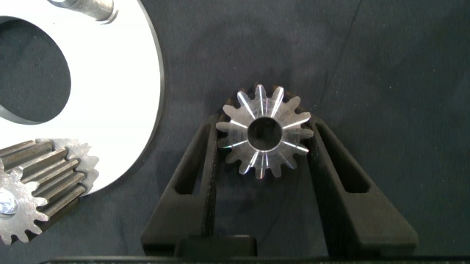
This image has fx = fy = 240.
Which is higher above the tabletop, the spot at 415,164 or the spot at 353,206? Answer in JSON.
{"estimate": "spot at 353,206"}
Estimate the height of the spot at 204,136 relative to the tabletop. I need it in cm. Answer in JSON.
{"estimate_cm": 2.2}
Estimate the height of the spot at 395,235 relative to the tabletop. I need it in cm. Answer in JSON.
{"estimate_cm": 6.8}
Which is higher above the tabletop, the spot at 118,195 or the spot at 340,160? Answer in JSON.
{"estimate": "spot at 340,160"}
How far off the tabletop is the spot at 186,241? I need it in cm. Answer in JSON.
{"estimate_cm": 7.1}
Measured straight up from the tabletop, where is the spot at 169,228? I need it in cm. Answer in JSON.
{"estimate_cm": 6.6}
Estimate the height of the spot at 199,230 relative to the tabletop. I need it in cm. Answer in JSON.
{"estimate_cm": 6.6}
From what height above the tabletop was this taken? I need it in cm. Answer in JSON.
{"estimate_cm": 12.3}
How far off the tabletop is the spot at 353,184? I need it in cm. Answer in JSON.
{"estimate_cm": 4.5}
